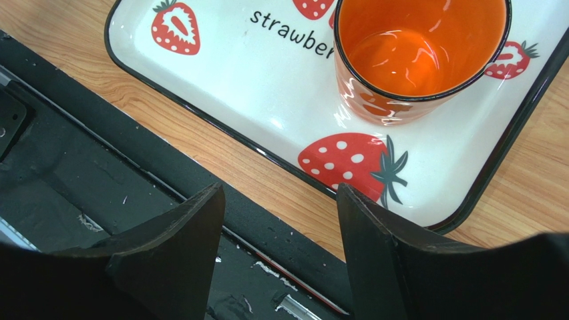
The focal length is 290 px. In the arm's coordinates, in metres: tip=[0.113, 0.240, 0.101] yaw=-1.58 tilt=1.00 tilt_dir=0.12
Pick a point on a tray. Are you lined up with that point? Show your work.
Tray: pixel (246, 73)
Where the gripper would land if lowered straight down: (302, 190)
Error right in the image: about -0.049 m
Error up in the image: about 0.105 m
Image right, in the arm's axes = (cos(yaw), sin(yaw)) = (cos(-1.58), sin(-1.58)) = (-0.009, -1.000)
Image up, in the arm's axes = (-sin(yaw), cos(yaw)) = (1.000, -0.009)
Move = error right * image right + error up * image up = -0.049 * (-0.009, -1.000) + 0.105 * (1.000, -0.009) = (0.105, 0.048) m
Goal = tip + move = (0.113, 0.240) + (0.105, 0.048) = (0.218, 0.288) m
Distance to move = sqrt(0.105^2 + 0.048^2) = 0.115 m
Lined up (within 0.02 m)? 0.115 >= 0.02, so no
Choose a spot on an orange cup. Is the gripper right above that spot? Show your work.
Orange cup: pixel (417, 46)
Where the gripper would land if lowered straight down: (302, 190)
Error right in the image: about 0.094 m
Error up in the image: about 0.114 m
Image right, in the arm's axes = (cos(yaw), sin(yaw)) = (cos(-1.58), sin(-1.58)) = (-0.009, -1.000)
Image up, in the arm's axes = (-sin(yaw), cos(yaw)) = (1.000, -0.009)
Move = error right * image right + error up * image up = 0.094 * (-0.009, -1.000) + 0.114 * (1.000, -0.009) = (0.113, -0.095) m
Goal = tip + move = (0.113, 0.240) + (0.113, -0.095) = (0.226, 0.145) m
Distance to move = sqrt(0.113^2 + (-0.095)^2) = 0.148 m
Lined up (within 0.02 m)? 0.148 >= 0.02, so no
